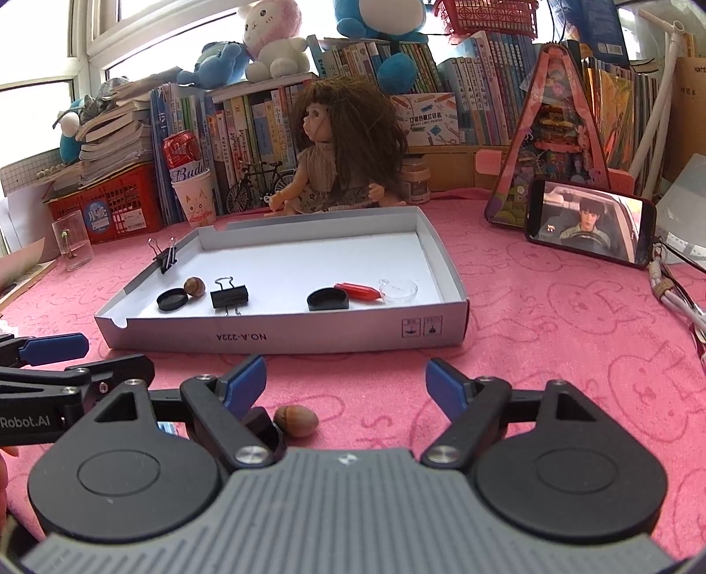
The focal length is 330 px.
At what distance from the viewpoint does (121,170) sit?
535 mm

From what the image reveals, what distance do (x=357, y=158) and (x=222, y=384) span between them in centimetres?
41.6

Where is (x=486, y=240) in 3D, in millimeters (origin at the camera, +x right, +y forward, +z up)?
(164, 370, 49)

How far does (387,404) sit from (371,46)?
62.1 centimetres

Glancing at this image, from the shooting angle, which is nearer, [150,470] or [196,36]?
[150,470]

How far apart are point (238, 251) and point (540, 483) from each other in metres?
0.41

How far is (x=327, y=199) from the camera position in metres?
0.52

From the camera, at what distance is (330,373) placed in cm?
20.4

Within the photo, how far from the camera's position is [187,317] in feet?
0.69

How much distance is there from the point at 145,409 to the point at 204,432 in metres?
0.02

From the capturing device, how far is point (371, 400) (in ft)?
0.59

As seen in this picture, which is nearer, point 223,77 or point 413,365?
point 413,365

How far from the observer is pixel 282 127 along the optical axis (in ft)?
1.89

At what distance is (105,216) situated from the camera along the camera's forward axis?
0.60m

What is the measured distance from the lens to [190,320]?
0.21 metres

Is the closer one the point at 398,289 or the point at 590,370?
the point at 590,370

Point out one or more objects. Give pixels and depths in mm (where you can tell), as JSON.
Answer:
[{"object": "phone", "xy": [589, 223], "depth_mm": 300}, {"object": "clear dish", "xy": [399, 291]}, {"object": "acorn", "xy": [297, 420], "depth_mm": 157}, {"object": "shallow white box tray", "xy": [283, 338], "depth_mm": 214}]

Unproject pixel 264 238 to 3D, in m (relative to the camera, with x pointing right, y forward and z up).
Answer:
(-0.112, 0.420, 0.056)
